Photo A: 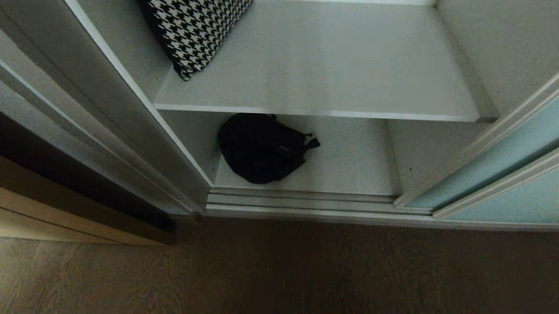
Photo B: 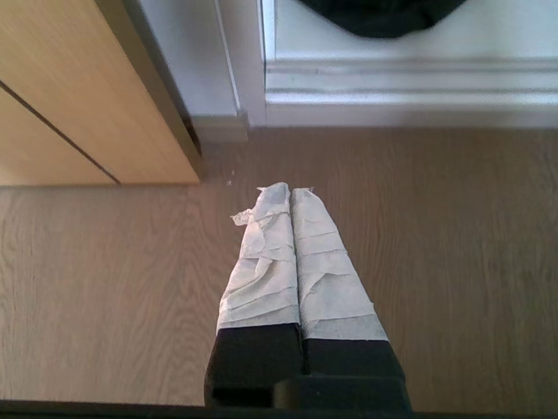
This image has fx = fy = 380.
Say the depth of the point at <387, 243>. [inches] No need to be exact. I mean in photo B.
26 inches
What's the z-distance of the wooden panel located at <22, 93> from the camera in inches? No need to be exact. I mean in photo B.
16 inches
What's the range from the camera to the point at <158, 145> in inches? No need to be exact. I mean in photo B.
21 inches
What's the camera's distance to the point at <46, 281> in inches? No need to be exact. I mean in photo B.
26 inches
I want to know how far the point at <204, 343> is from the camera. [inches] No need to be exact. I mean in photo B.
24 inches
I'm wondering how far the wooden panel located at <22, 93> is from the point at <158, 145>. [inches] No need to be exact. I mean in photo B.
7 inches
